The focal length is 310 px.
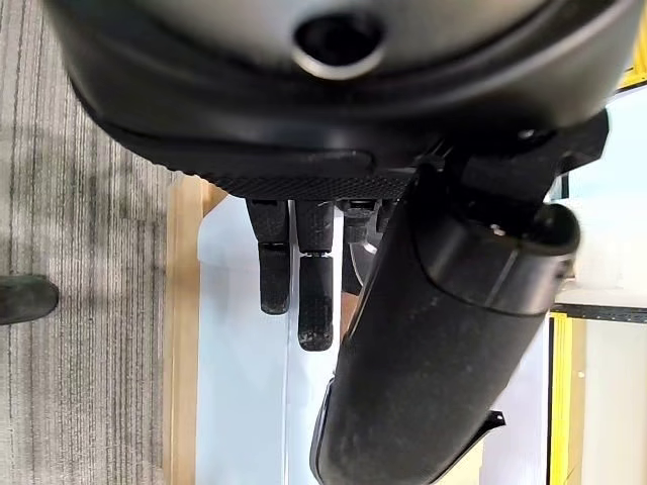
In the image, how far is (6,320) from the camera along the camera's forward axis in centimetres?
39.0

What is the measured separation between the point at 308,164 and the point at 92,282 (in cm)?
54.5

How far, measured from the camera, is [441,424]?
0.263ft

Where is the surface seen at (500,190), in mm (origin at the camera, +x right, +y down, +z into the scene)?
(32, -13, 62)

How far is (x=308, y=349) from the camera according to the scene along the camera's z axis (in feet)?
0.56

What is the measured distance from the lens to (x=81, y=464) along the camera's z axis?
0.45 m

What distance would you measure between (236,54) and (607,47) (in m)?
0.05

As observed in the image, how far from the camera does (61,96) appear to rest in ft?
1.45

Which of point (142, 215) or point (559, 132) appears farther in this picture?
point (142, 215)

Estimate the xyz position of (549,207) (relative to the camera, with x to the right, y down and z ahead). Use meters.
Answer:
(0.047, -0.011, 0.069)

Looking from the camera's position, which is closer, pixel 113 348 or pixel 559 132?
pixel 559 132

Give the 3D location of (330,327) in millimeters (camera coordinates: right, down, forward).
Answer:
(-5, 39, 165)

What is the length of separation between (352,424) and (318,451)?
0.02 metres

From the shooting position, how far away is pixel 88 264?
1.510 feet

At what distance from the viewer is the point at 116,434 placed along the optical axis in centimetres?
47.6

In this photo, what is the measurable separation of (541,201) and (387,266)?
0.03 metres

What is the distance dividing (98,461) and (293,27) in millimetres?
650

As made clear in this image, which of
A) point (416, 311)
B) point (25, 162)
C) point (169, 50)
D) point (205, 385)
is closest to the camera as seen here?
point (169, 50)

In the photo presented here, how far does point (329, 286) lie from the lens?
0.541ft

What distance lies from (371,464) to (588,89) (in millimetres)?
101

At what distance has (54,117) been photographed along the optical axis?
43.9 centimetres

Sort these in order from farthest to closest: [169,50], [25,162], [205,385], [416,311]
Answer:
[25,162], [205,385], [416,311], [169,50]
